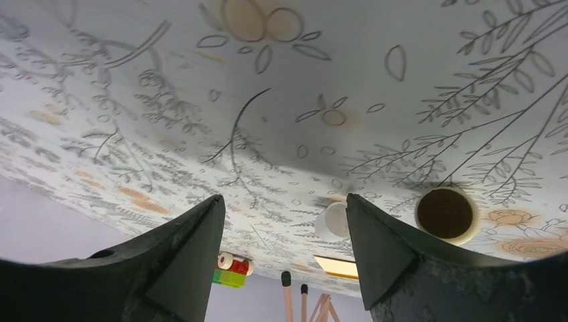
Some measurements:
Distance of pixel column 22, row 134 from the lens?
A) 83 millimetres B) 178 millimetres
B)
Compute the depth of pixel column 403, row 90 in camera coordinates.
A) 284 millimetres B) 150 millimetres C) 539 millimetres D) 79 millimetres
D)
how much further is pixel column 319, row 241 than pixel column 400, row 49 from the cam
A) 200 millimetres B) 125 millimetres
A)
